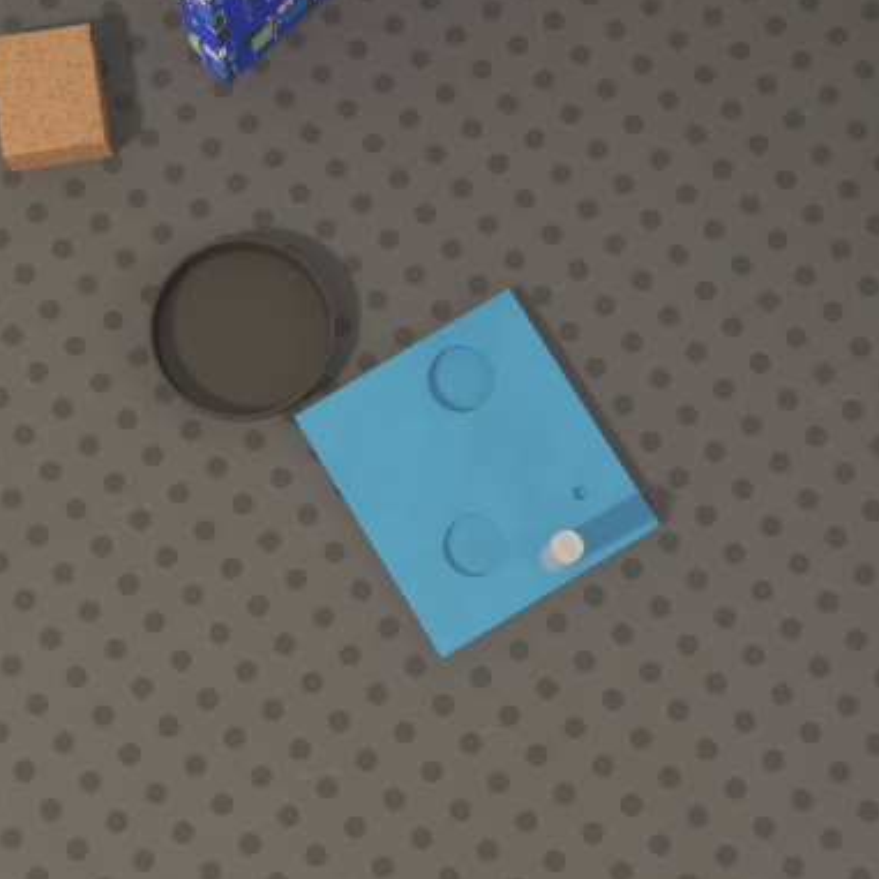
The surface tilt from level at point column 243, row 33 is 90 degrees.
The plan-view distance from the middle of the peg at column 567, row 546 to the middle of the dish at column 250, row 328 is 23 cm.
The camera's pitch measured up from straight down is 11 degrees.
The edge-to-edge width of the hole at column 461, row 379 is 4 cm.
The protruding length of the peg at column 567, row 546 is 5 cm.
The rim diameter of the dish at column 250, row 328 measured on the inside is 11 cm.
